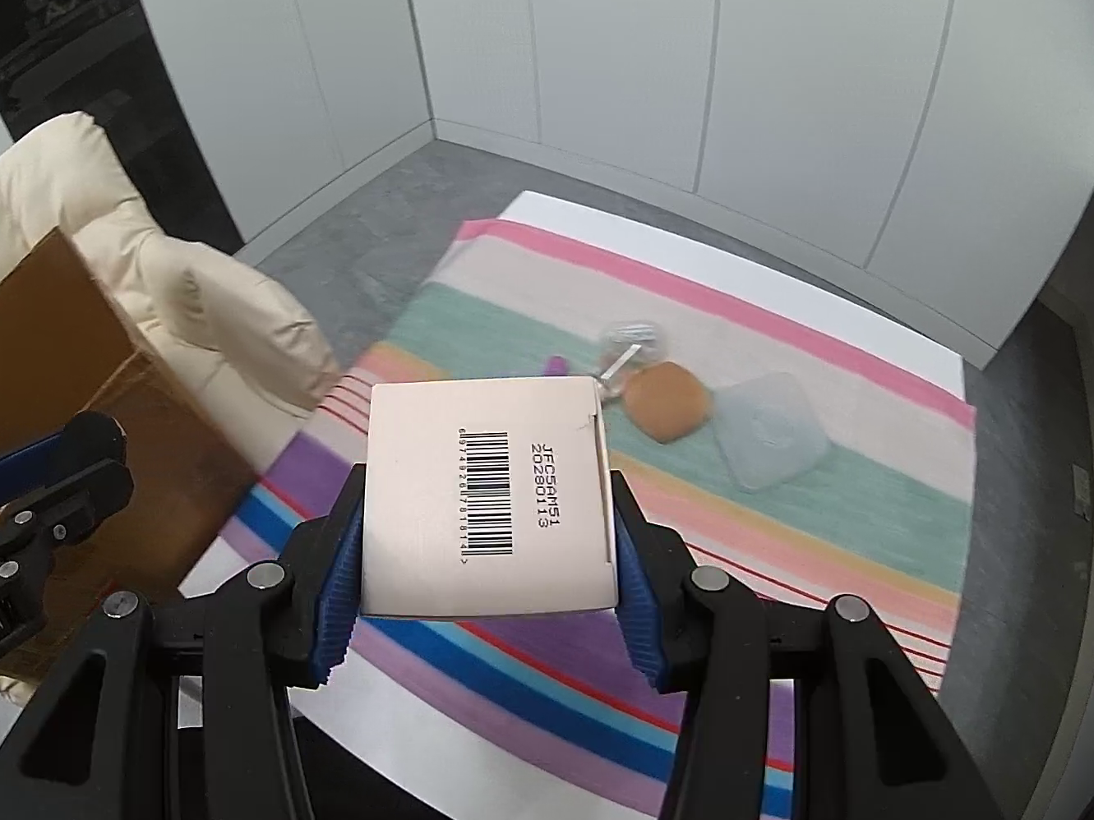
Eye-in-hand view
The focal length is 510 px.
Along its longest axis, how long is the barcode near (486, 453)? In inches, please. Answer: 1.0 in.
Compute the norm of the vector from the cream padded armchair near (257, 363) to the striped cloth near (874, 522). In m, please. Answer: 0.544 m.
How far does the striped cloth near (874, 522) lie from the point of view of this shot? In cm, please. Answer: 27.8 cm.
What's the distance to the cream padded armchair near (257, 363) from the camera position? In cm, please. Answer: 44.4 cm.
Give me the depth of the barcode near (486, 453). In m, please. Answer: 0.099 m.
